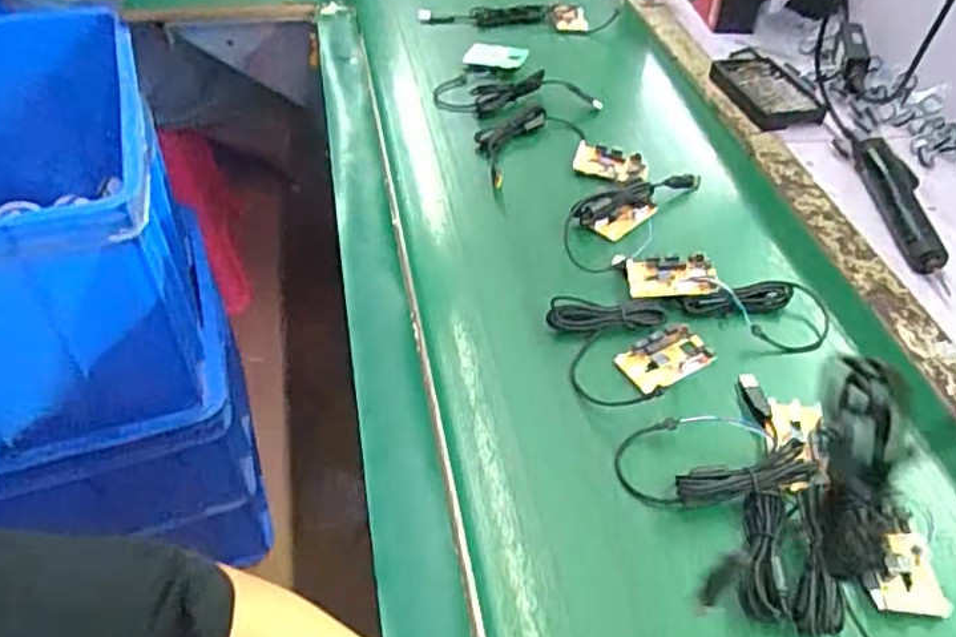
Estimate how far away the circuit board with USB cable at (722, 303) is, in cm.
65.3
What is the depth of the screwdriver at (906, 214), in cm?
79.1
